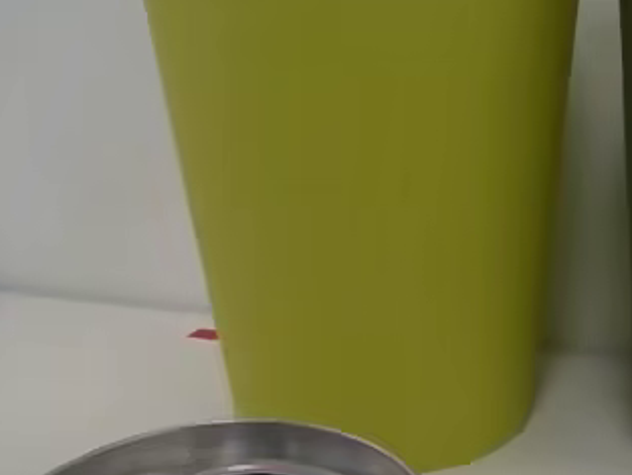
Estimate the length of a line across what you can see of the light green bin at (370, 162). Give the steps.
Actual size ≈ 16.3 cm
Edges: (191, 204), (556, 180)
Size in the image = √((556 − 191)² + (204 − 180)²) = 366 px
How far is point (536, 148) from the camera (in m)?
0.328
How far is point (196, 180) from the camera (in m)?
0.349
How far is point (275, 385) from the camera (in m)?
0.365
